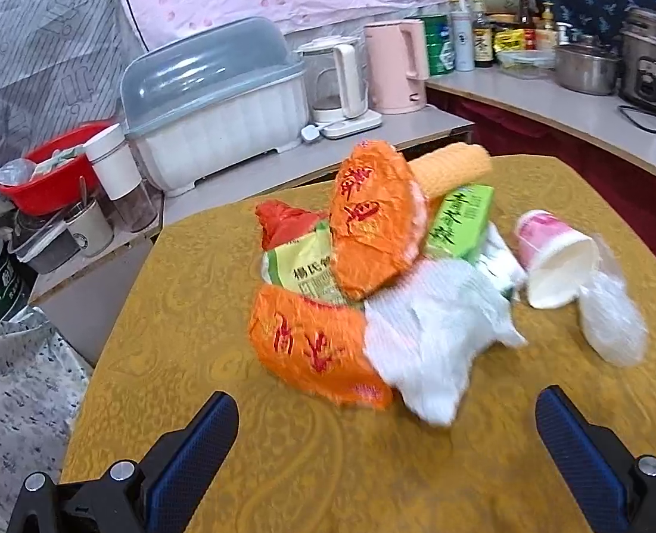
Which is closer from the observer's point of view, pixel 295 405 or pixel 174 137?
pixel 295 405

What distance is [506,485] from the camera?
0.192m

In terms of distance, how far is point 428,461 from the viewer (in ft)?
0.731

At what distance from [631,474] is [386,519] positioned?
0.194 metres

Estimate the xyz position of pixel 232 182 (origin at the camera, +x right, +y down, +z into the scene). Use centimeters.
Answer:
(-19.7, -17.0, 71.7)

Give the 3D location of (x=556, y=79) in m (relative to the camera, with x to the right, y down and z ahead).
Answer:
(0.592, -0.522, 0.754)

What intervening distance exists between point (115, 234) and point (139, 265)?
0.314 ft

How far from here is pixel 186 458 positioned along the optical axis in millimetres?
79

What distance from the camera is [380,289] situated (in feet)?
0.886

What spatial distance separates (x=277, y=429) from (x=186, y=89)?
655 mm

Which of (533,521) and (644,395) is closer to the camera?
(533,521)

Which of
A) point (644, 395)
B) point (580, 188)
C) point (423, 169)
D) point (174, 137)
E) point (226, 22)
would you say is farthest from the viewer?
point (226, 22)

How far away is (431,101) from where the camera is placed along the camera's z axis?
92.8 cm

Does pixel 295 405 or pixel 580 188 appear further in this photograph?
pixel 580 188

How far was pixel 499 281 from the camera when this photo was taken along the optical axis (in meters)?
0.272

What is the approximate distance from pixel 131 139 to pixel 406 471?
2.350ft

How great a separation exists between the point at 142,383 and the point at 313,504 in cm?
22.7

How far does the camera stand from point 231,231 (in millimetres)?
524

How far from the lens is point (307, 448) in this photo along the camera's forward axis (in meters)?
0.254

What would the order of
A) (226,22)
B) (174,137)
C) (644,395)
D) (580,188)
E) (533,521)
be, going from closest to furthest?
(533,521), (644,395), (580,188), (174,137), (226,22)

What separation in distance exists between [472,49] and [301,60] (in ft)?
1.780

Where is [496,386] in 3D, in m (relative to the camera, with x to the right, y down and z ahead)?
(0.127, 0.093, 0.250)

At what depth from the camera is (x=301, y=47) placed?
2.390 feet
